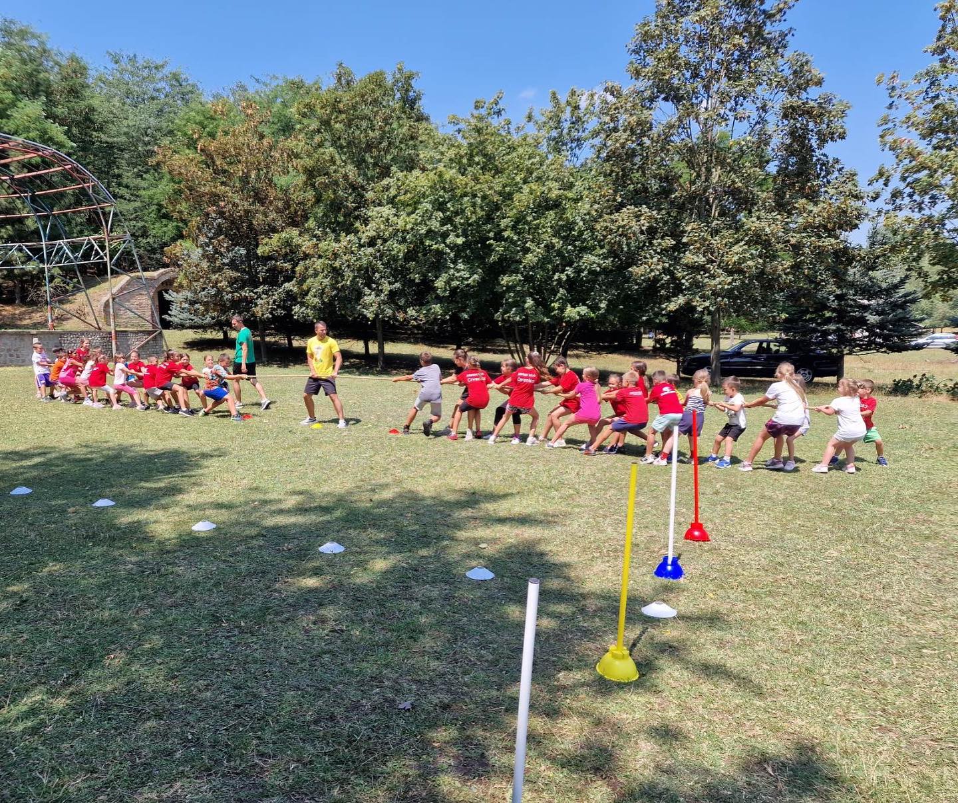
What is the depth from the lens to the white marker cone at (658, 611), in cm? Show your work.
Edges: (640, 610), (676, 610)
True size across the view ≈ 24.1 cm
Size in the image = 676 - 640 = 36 px
Focal length ≈ 630 px
Depth = focal length * true size / size in the image = 630 * 24.1 / 36 = 421.8 cm
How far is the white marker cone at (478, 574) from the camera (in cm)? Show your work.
Edges: (465, 575), (494, 575)
True size across the view ≈ 22.6 cm
Size in the image = 494 - 465 = 29 px
Depth = focal length * true size / size in the image = 630 * 22.6 / 29 = 491.0 cm
